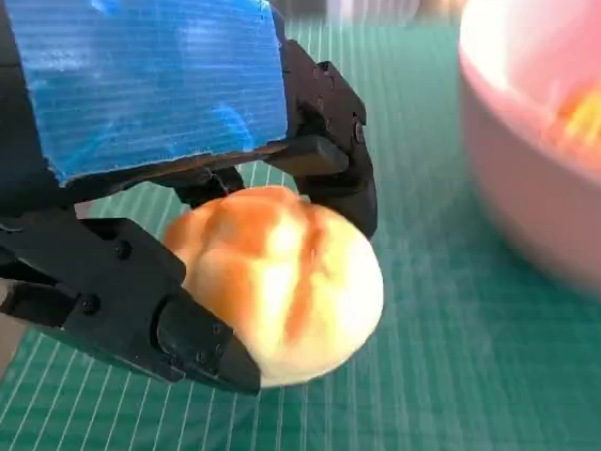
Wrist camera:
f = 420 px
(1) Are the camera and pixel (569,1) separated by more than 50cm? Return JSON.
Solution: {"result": false}
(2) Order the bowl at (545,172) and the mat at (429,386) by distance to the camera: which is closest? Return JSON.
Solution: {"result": "bowl"}
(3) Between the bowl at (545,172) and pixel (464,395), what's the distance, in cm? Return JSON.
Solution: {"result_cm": 8.7}
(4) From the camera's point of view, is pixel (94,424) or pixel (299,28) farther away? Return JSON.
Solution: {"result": "pixel (299,28)"}
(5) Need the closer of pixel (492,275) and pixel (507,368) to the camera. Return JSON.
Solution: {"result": "pixel (507,368)"}
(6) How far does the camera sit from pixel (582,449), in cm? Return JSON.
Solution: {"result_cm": 14.8}
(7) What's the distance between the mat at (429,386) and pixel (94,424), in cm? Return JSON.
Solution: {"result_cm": 13.0}
